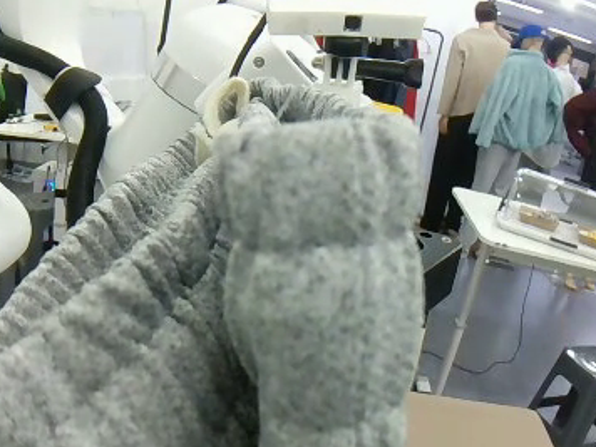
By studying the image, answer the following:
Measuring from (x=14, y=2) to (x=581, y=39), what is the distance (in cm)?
589.0

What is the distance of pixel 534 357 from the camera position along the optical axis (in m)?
2.90

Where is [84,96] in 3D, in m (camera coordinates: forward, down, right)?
(0.694, -0.158, -0.256)

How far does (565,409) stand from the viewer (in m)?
2.17

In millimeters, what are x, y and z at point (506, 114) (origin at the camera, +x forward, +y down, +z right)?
(3679, -717, 1311)

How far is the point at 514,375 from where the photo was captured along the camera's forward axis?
2706 mm

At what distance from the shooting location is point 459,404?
88.5 cm

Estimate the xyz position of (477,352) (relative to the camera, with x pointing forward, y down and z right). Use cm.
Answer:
(287.9, 63.0, 89.6)

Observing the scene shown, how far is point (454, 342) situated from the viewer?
2.15m

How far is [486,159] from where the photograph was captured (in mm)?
3881

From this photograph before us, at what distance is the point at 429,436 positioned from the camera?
0.80 meters

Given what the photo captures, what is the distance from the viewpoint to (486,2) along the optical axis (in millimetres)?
3986

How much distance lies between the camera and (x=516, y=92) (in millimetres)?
3647
